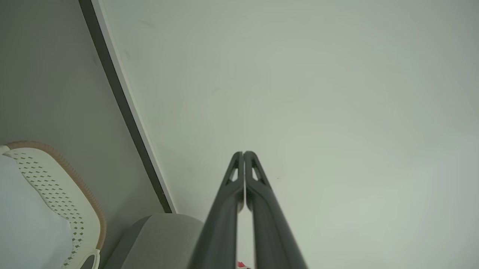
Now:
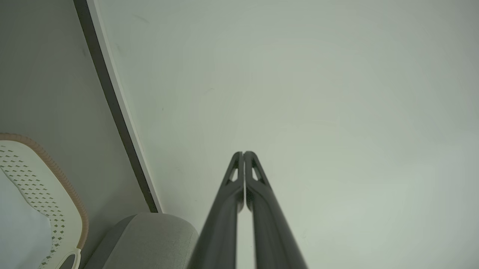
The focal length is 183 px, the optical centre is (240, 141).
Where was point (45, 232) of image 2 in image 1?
[65, 234]
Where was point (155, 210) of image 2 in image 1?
[169, 211]
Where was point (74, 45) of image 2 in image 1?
[85, 54]
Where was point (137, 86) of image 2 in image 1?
[146, 90]
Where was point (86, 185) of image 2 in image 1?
[103, 188]
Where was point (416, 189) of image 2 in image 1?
[435, 182]
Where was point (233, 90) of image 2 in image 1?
[241, 89]
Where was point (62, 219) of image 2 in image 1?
[81, 222]
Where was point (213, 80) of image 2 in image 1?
[220, 79]
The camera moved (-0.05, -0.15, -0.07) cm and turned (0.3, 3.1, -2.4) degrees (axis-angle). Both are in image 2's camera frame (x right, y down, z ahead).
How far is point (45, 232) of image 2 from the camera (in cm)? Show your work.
In image 1: (65, 234)
Lens distortion: too large to triangulate
Depth by eye ≈ 37.6 cm
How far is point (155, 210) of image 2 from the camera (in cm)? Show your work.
In image 1: (169, 211)
Lens distortion: small
Corrected for the turn = (169, 211) rotated by (-0.3, -3.1, 2.4) degrees = (154, 210)
Shift in x = 154 - 155 = -1 px, too small to triangulate
Depth by eye ≈ 95.1 cm
